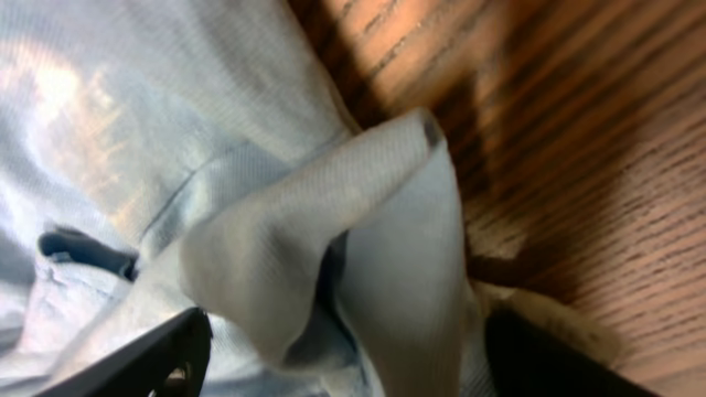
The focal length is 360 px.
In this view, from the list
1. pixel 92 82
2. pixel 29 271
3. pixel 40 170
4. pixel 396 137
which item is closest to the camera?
pixel 396 137

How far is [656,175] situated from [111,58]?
115 mm

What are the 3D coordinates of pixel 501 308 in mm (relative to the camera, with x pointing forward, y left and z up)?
(90, -38, -28)

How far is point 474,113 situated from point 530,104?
0.40 inches

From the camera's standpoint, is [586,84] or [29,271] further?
[29,271]

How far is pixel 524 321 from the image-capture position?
0.270 feet

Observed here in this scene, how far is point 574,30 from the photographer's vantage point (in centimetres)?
6.1

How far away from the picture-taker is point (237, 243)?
0.07m

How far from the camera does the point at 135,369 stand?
0.06 m

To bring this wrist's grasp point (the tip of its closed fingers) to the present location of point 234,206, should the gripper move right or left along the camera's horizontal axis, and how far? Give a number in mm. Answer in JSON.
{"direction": "left", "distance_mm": 25}

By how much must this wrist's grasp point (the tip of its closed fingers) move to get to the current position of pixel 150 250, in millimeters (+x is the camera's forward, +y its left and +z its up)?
(5, 56, 20)

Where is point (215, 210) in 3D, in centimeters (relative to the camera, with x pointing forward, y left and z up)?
(8.6, 3.2, -0.3)

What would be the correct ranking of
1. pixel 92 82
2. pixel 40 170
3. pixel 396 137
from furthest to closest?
pixel 40 170 > pixel 92 82 > pixel 396 137

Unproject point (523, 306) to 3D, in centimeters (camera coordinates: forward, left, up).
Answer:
(8.3, -4.1, -2.6)

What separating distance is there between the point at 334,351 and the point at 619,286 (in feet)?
0.22

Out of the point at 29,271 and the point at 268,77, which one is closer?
the point at 268,77

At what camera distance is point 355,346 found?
0.08 m

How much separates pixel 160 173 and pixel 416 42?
0.222ft

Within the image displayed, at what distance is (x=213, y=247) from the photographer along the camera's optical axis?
7.7 centimetres

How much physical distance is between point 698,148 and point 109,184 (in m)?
0.13

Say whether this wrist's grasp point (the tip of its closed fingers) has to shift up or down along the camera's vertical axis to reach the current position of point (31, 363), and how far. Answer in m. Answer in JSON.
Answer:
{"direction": "down", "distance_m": 0.043}

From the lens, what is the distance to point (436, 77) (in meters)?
0.07

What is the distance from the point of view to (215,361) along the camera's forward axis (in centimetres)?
10.8

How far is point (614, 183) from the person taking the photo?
7.0 centimetres

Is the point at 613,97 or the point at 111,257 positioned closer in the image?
the point at 613,97

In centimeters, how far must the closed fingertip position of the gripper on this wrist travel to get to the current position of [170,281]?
5.1
